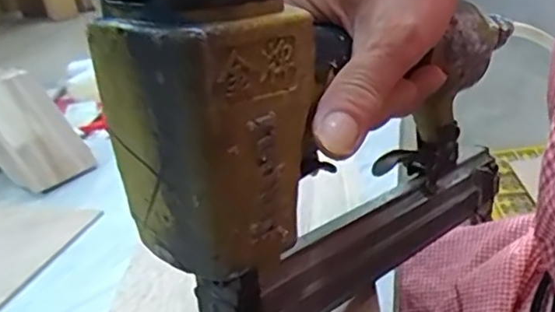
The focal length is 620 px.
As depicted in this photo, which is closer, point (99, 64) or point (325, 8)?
point (99, 64)

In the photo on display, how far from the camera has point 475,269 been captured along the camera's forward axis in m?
0.505

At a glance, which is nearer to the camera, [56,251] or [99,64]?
[99,64]

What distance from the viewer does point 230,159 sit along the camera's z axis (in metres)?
0.197

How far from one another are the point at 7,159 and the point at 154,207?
21.94 inches

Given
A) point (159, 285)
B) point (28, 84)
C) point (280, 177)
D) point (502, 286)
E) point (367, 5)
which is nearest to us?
point (280, 177)

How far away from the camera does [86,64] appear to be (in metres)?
1.107

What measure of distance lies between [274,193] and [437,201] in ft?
0.495

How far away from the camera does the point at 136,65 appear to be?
7.51 inches

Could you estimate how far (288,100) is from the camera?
209 millimetres

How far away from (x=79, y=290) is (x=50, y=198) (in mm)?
181

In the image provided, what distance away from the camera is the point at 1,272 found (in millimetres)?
530

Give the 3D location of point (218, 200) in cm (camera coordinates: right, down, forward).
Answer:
(-1.9, 1.4, 20.0)

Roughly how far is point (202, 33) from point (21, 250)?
441mm

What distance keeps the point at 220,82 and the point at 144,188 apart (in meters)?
0.051

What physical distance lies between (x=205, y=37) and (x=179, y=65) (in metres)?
0.011

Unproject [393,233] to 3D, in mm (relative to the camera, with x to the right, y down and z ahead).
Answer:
(58, 39, 308)

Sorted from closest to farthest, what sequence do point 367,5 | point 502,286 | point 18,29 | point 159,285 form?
1. point 367,5
2. point 159,285
3. point 502,286
4. point 18,29

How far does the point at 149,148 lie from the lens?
20.2cm

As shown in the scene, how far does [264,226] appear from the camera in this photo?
21.4 cm

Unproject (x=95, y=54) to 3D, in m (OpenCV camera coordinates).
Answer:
(-0.059, -0.033, 0.210)

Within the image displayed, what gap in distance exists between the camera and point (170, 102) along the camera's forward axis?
18.9 centimetres

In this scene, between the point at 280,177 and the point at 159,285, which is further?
the point at 159,285
